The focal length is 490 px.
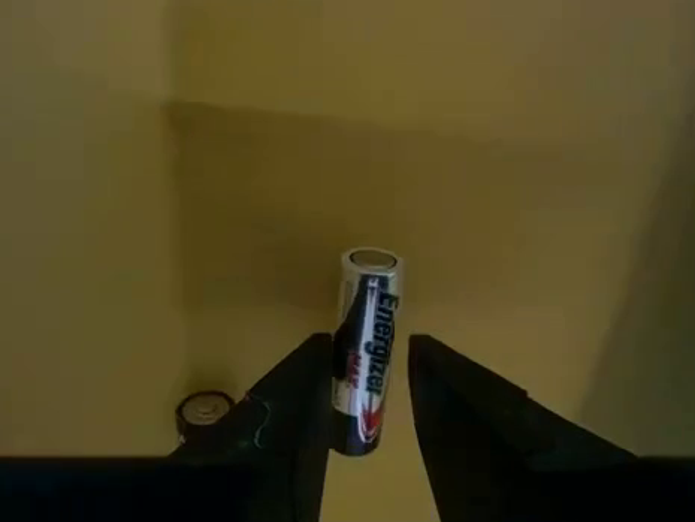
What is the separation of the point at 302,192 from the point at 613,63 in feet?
0.248

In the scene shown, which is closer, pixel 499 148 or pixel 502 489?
pixel 502 489

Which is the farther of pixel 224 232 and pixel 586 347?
pixel 586 347

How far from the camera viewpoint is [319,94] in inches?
3.82

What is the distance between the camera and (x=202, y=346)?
0.115 m

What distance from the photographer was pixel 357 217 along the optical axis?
0.366ft

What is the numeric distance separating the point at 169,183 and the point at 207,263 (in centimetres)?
2.0

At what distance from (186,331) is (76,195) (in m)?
0.039

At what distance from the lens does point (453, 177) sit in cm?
11.3

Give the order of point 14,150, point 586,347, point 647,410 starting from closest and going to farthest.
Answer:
1. point 14,150
2. point 586,347
3. point 647,410

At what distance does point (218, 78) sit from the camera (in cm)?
9.1

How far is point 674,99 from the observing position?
0.392 ft

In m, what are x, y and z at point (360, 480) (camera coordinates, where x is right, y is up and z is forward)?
(0.004, -0.069, 0.152)

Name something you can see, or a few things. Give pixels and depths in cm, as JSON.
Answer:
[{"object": "silver-and-black battery", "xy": [368, 299], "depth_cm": 9.4}]

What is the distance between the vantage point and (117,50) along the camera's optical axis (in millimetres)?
84

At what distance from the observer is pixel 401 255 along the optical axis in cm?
11.9

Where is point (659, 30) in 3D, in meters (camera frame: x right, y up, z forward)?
(0.069, 0.051, 0.110)

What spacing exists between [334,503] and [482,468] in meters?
0.099
